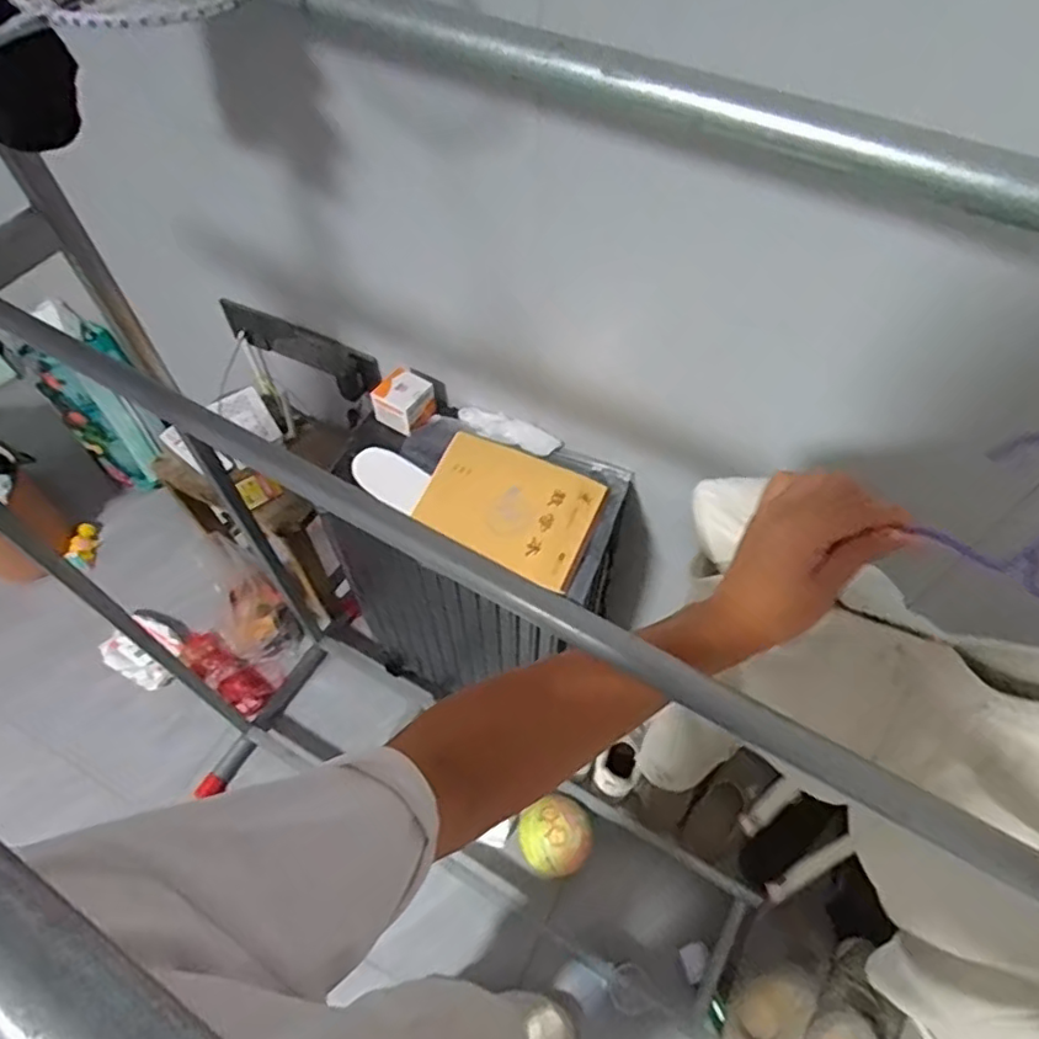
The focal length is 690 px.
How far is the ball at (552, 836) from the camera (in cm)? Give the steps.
Edge pixels: (553, 793), (553, 879)
Real span: about 17.0 cm
Apparent span = 879 - 793 = 86 px
Distance from the camera = focal length * real span / apparent span = 690 * 17.0 / 86 = 136.4 cm
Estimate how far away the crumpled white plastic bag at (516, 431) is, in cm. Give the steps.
Edge pixels: (457, 412), (560, 448)
Real span: about 17.5 cm
Apparent span = sqrt((560 - 457)^2 + (448 - 412)^2) = 109 px
Distance from the camera = focal length * real span / apparent span = 690 * 17.5 / 109 = 110.8 cm
